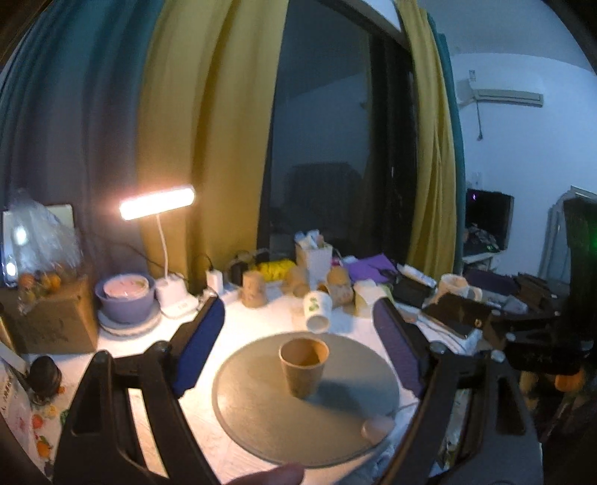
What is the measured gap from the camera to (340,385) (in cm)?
32.6

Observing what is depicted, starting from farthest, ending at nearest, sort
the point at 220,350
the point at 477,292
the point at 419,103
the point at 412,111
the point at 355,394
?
the point at 412,111 → the point at 419,103 → the point at 477,292 → the point at 220,350 → the point at 355,394

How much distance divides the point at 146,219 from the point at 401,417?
0.65m

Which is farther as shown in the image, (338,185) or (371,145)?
(371,145)

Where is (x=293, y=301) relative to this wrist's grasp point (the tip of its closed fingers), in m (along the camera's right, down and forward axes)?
(-0.009, 0.135, 0.504)

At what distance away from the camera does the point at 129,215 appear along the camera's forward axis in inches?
13.14

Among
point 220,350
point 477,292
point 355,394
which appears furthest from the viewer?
point 477,292

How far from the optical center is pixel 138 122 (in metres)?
0.38

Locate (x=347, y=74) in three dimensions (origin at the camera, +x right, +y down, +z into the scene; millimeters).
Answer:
(292, -966, 1033)

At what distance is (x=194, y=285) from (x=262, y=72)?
0.63 m

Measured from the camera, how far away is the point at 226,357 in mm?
386

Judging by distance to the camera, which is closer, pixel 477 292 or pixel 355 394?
pixel 355 394

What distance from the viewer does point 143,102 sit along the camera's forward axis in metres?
0.36

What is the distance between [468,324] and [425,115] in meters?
1.29

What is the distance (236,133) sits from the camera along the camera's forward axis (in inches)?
21.27

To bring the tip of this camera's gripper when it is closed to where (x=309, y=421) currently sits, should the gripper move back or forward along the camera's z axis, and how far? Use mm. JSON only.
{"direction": "forward", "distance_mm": 122}

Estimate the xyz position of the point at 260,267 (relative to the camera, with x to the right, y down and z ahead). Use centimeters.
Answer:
(-11.3, 8.1, 71.2)

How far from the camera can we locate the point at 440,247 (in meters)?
1.11

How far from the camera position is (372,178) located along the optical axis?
1314 mm

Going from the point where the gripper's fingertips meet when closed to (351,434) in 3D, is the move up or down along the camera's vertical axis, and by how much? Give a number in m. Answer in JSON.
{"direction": "down", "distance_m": 0.233}

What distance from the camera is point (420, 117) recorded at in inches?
39.27

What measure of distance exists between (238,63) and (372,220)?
1134 millimetres

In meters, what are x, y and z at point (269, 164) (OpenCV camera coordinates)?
(-0.089, -0.257, 0.724)

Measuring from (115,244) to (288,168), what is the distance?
678 mm

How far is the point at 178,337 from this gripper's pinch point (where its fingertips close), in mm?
71

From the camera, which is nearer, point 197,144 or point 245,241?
point 197,144

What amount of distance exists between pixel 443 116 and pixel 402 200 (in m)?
0.61
